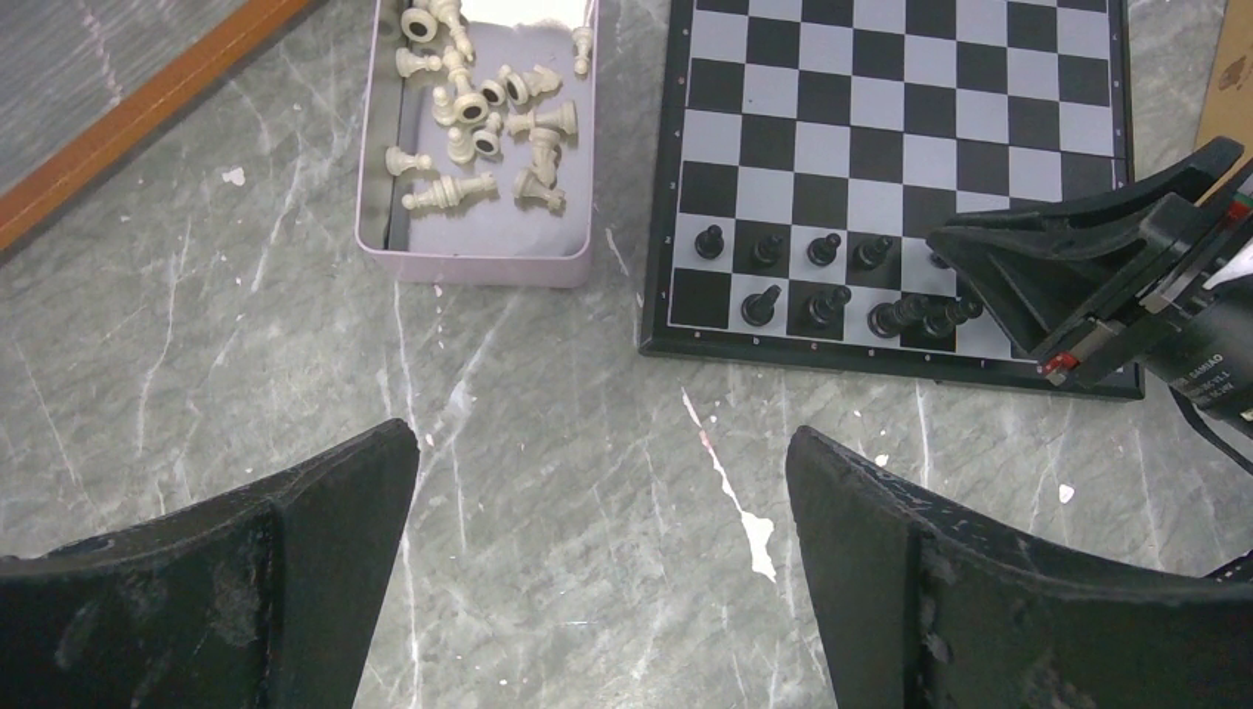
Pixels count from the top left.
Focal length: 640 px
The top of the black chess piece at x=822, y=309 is 3.4 cm above the table.
